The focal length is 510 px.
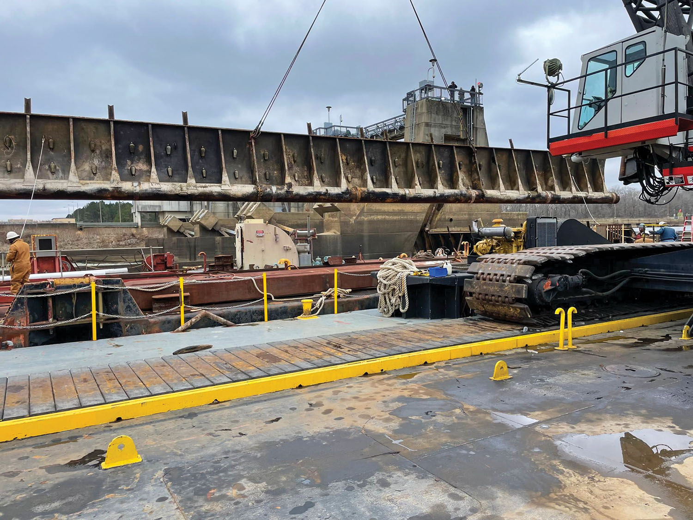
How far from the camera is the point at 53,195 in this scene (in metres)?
9.95

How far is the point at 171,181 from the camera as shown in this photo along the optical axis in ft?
36.0

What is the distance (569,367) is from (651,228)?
14293mm

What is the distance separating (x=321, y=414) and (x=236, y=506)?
5.06 ft

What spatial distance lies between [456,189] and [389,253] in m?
12.4

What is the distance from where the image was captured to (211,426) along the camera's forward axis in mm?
4219

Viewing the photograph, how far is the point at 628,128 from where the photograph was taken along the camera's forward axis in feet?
32.2

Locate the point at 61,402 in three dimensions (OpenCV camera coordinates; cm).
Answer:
(-245, 123, 441)

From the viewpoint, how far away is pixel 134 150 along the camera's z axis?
10.7 metres

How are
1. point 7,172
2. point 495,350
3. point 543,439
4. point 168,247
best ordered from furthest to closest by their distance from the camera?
point 168,247 > point 7,172 > point 495,350 > point 543,439

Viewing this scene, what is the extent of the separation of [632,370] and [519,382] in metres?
1.44

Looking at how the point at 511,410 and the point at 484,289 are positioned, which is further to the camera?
the point at 484,289

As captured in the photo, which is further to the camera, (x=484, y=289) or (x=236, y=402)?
(x=484, y=289)

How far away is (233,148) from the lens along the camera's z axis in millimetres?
11703

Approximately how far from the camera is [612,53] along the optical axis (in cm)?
1047

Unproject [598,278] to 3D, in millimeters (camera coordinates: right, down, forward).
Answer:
(4120, 302, 8383)

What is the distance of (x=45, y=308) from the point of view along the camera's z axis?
765 cm

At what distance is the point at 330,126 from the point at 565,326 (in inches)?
1730

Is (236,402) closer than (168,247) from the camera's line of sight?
Yes

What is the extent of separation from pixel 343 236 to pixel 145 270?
33.3 ft

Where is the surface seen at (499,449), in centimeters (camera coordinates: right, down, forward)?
(109, 135, 366)

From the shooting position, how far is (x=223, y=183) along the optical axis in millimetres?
11320

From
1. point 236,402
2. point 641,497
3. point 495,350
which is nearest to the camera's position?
point 641,497
